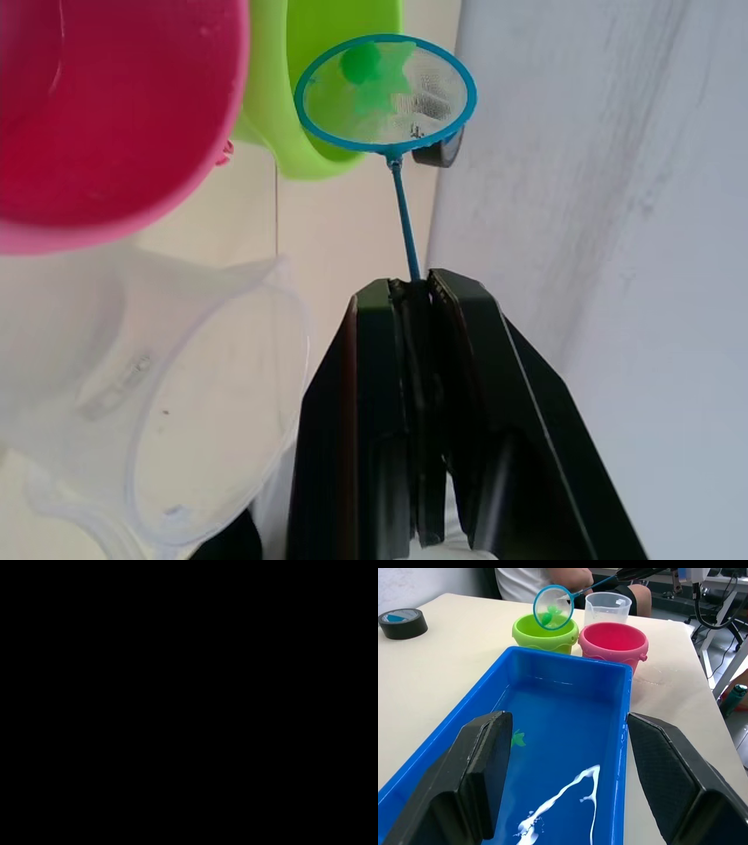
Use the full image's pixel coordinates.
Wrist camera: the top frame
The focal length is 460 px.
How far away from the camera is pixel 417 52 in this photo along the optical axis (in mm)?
189

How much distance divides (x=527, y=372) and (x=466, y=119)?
0.444 ft

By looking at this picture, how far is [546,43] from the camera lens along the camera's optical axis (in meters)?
0.572

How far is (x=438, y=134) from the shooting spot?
0.173 metres

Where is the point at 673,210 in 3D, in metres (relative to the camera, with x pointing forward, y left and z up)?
(0.570, -0.376, 0.084)

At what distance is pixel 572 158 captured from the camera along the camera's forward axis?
60.4 centimetres

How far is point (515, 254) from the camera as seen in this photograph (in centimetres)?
68.0

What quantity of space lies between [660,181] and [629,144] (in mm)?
59

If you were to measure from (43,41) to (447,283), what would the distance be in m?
0.153

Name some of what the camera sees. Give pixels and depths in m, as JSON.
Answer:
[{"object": "green fish", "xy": [363, 66], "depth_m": 0.180}]

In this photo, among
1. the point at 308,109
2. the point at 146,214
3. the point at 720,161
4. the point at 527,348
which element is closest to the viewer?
the point at 527,348

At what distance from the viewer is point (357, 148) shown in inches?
6.61

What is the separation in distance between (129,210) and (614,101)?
0.606m

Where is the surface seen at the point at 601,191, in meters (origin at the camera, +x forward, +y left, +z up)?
(0.601, -0.299, 0.112)

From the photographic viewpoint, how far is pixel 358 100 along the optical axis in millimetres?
173

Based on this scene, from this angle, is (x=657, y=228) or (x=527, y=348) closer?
(x=527, y=348)

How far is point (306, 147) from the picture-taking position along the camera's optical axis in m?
0.185

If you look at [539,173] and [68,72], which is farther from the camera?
[539,173]
